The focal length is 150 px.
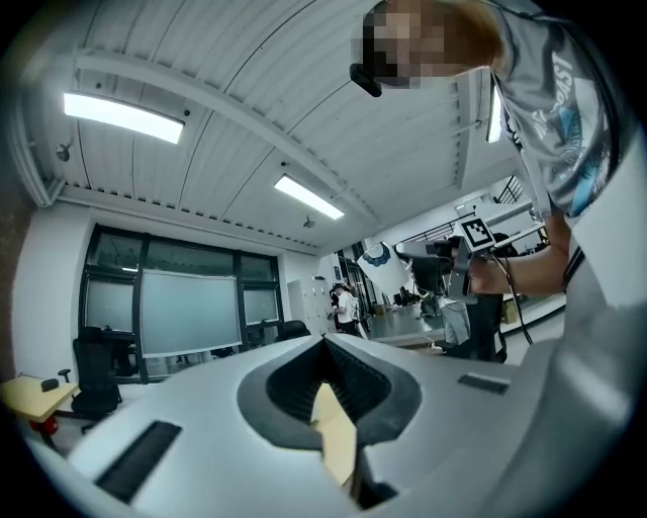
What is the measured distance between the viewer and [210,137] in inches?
43.06

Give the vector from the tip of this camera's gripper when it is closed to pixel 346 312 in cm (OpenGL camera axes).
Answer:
(43.8, -99.5, -275.4)

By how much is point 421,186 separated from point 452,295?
3.253 metres

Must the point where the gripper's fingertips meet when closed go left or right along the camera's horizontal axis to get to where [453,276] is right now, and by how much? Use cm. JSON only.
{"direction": "right", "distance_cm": 22.8}

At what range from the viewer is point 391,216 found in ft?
10.841

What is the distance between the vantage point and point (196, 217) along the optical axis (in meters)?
2.090

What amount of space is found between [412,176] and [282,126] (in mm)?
2249

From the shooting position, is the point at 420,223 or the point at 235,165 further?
the point at 420,223

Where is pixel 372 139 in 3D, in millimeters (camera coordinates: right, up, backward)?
(609, 1492, -1548)

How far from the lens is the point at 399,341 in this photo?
2.721 metres

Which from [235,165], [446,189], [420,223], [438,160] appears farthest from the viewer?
[420,223]

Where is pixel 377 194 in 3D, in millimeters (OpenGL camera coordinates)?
(1020, 1212, -2645)

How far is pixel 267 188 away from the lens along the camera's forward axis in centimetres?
202.3

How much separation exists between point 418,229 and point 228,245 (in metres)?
7.573

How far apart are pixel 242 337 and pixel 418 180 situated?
172.93 inches

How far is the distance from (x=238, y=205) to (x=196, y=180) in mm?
758

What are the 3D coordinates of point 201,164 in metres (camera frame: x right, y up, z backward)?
(-1.450, 1.127, -1.339)

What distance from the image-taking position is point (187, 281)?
2.063m

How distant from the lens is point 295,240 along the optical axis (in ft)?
12.540

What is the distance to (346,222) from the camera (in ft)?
11.192

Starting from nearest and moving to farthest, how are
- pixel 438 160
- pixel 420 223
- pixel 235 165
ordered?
pixel 235 165, pixel 438 160, pixel 420 223

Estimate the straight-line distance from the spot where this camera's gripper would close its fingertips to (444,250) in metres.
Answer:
0.270

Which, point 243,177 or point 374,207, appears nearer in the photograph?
point 243,177

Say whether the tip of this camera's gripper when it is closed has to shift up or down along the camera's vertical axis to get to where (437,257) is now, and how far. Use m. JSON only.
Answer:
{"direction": "up", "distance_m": 0.056}

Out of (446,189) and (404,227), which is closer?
(446,189)

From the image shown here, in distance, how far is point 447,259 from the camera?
243mm

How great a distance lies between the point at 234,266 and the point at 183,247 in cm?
106.1
